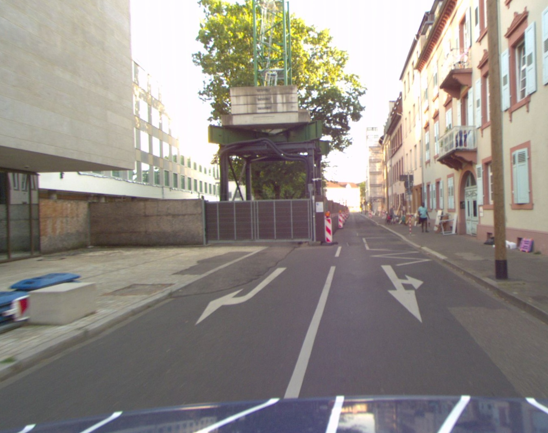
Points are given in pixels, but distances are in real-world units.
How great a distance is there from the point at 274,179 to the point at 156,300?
105ft

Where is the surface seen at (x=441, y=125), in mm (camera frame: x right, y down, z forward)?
(9604, -5203, 19710)

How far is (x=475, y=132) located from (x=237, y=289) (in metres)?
11.6

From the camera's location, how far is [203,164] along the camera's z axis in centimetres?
6261

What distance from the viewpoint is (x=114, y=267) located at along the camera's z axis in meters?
12.4

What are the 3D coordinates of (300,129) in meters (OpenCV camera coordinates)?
(1.77, -5.14, 21.83)

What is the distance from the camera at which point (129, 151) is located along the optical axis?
13.9 meters

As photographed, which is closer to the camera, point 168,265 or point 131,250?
point 168,265

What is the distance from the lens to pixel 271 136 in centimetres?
2358

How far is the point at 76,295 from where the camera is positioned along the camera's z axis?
6.18 m

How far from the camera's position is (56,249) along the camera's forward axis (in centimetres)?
1588

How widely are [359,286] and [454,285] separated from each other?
2.05 m

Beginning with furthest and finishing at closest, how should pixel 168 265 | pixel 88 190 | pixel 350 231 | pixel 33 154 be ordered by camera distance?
pixel 88 190 → pixel 350 231 → pixel 168 265 → pixel 33 154

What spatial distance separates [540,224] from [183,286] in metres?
9.25

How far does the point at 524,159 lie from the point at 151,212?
48.5ft

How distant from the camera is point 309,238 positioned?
16298 mm

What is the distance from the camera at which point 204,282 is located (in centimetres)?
920

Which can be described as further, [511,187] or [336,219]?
[336,219]

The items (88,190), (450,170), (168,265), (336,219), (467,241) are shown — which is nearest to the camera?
(168,265)

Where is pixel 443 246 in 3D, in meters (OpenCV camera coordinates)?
(6.86, 1.21, 13.92)

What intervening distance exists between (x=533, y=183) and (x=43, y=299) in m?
11.2

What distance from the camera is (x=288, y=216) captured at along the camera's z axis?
16.4 m
